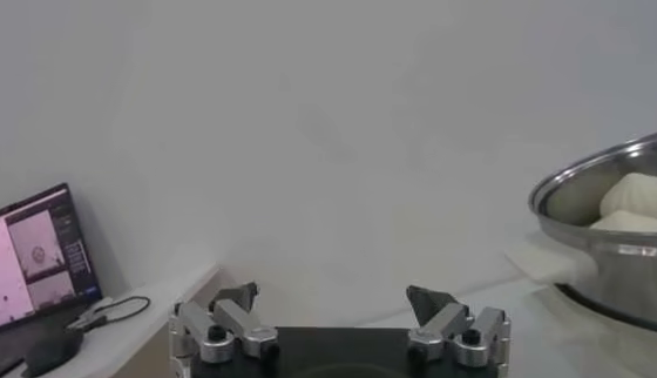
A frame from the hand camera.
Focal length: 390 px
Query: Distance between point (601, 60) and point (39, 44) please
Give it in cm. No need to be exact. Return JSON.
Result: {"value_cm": 103}
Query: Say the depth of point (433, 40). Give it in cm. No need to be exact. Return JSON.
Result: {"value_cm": 65}
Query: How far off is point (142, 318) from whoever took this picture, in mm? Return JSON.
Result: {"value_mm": 570}
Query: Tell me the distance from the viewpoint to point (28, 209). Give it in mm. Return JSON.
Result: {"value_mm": 797}
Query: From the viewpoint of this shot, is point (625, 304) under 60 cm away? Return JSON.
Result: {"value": true}
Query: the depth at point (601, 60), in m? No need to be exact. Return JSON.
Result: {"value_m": 0.61}
